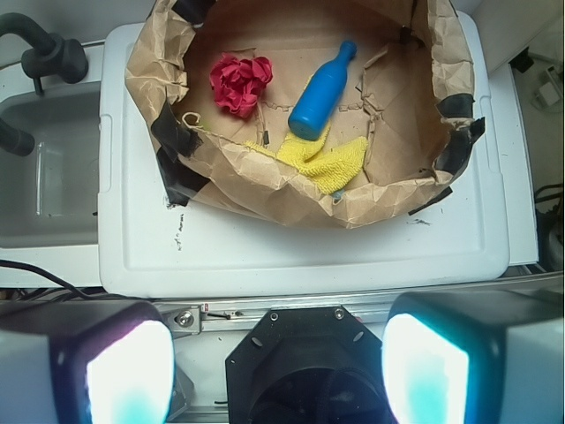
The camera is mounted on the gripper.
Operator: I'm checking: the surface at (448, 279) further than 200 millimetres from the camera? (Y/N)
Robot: Y
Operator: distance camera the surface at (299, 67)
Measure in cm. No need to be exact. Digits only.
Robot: 30
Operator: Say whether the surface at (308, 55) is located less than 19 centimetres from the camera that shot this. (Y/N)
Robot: N
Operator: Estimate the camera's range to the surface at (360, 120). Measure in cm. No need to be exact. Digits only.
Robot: 29
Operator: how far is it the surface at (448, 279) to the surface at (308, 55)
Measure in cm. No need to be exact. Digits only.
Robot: 27
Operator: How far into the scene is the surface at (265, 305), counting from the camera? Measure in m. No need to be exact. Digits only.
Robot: 0.28
